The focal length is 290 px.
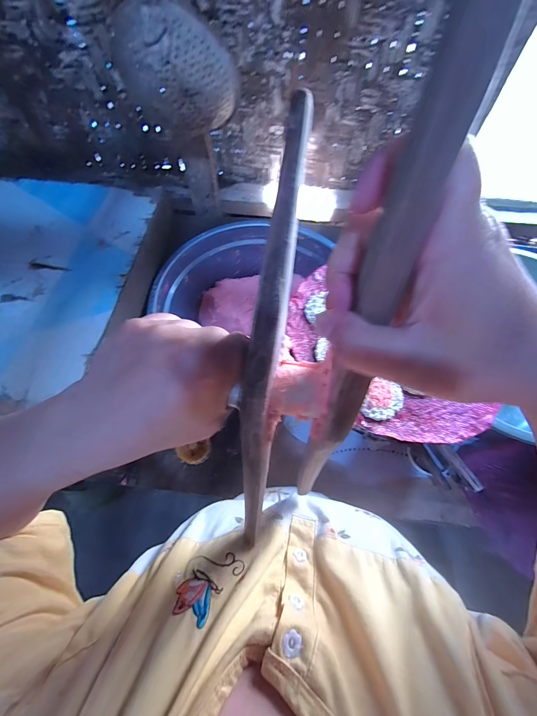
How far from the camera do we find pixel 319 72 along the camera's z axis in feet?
1.810

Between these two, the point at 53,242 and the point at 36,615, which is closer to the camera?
the point at 36,615

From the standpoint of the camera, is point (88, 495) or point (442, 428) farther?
point (88, 495)

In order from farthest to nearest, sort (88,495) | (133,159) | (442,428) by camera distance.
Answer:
(88,495), (133,159), (442,428)

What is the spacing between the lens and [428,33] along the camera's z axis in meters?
0.477

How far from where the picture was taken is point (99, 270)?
0.501 m

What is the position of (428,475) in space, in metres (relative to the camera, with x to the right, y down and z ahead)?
(0.315, 0.231, 0.561)

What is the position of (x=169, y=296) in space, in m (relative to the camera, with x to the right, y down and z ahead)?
(-0.204, -0.126, 0.591)

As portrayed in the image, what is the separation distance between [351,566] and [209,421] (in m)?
0.180

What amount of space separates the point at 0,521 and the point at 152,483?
418 millimetres

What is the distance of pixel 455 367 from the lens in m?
0.108

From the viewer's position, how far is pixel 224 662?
166 millimetres

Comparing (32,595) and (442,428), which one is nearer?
(32,595)

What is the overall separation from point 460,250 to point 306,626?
23.0 cm

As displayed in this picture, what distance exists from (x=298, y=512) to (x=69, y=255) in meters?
0.557

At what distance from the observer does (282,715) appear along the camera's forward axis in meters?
0.158

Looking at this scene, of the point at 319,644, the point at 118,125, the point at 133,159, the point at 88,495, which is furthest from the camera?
the point at 88,495

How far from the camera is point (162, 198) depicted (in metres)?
0.570

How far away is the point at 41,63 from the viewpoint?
0.560m

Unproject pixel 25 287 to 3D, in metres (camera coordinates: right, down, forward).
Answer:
(-0.403, -0.116, 0.474)

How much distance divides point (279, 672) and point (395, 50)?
837 mm

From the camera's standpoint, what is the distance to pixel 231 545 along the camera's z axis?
0.252 meters

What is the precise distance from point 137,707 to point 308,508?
191 mm
